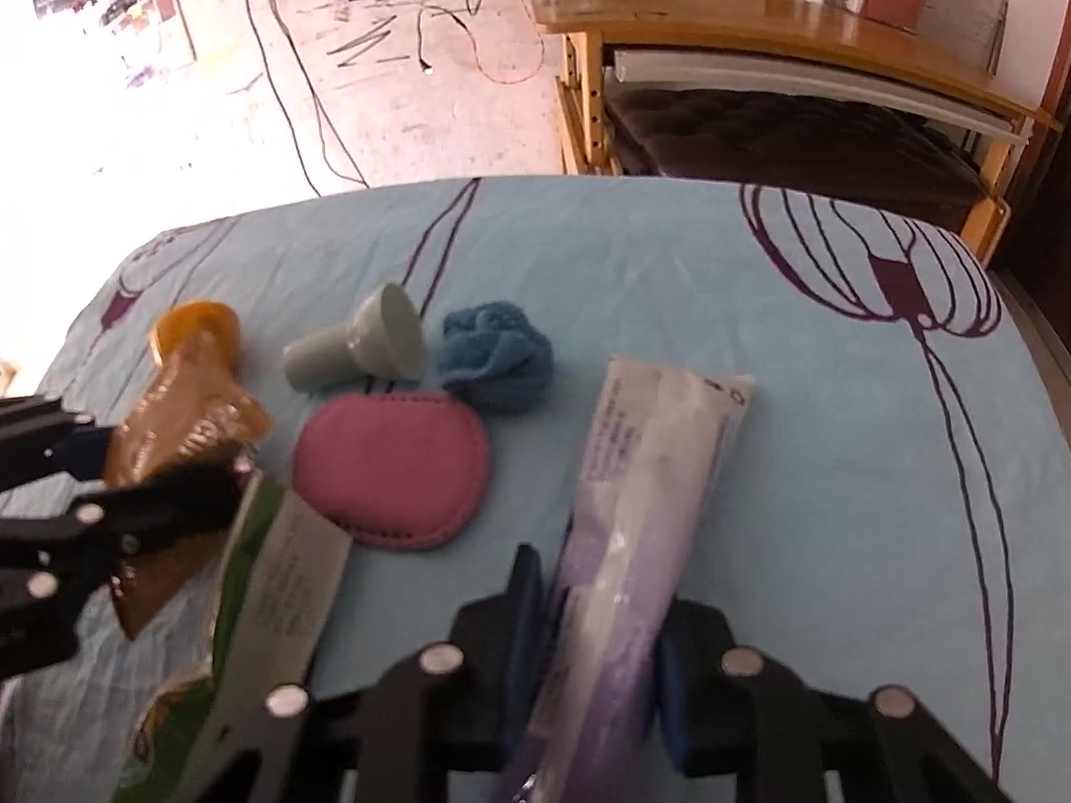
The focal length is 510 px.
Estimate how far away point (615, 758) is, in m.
0.088
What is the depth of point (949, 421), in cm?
14.9
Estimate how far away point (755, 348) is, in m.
0.167
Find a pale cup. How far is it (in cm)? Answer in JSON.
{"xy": [365, 344], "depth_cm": 14.7}
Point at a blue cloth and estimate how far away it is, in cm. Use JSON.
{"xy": [497, 368], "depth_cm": 13.7}
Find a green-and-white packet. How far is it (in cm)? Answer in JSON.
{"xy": [266, 579], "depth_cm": 10.6}
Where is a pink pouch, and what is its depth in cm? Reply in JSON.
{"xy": [390, 471], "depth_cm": 13.4}
